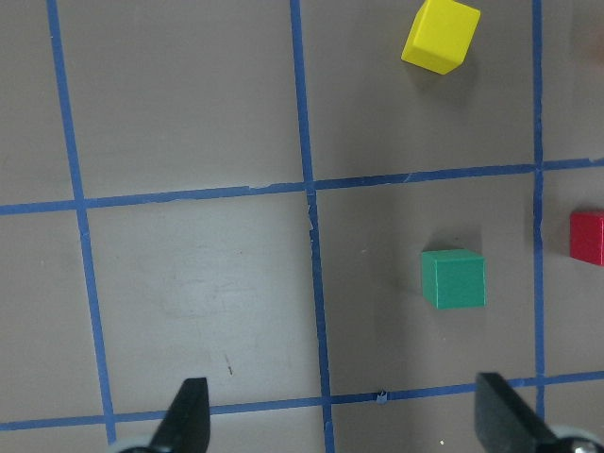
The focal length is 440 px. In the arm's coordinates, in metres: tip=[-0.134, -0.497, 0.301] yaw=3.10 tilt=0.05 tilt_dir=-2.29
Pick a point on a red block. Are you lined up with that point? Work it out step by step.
Red block: at (588, 222)
Where the gripper would land: (309, 259)
Error right in the picture ≈ 0.282 m
Error up in the picture ≈ 0.036 m
Picture right, in the arm's axes = (cos(yaw), sin(yaw)) = (cos(3.10), sin(3.10)) = (-0.999, 0.042)
Picture up, in the arm's axes = (-sin(yaw), cos(yaw)) = (-0.042, -0.999)
Move = error right * picture right + error up * picture up = 0.282 * (-0.999, 0.042) + 0.036 * (-0.042, -0.999) = (-0.283, -0.024) m
Goal = tip + move = (-0.134, -0.497) + (-0.283, -0.024) = (-0.417, -0.521) m
Length of the move = sqrt((-0.283)^2 + (-0.024)^2) = 0.284 m
Lined up (within 0.02 m)? 0.284 >= 0.02, so no
